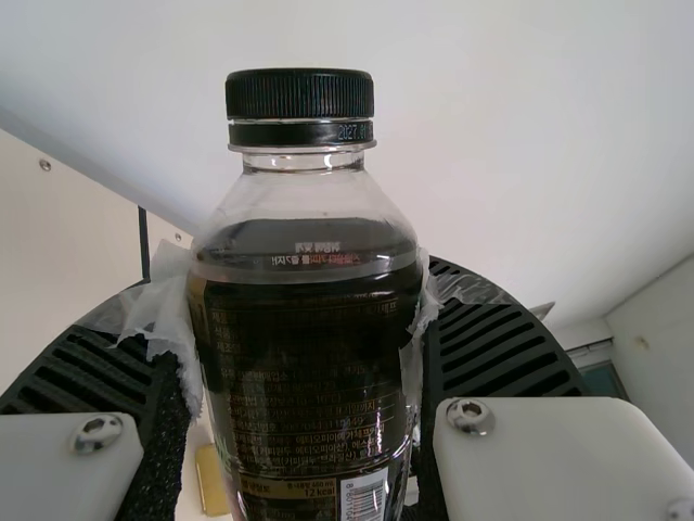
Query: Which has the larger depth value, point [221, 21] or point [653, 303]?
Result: Point [653, 303].
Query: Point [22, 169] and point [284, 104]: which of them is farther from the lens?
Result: Point [22, 169].
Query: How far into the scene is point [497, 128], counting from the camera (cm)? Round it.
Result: ~63 centimetres.
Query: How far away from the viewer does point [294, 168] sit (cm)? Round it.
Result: ~10 centimetres.
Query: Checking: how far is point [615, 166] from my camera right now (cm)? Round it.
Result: ~75 centimetres.
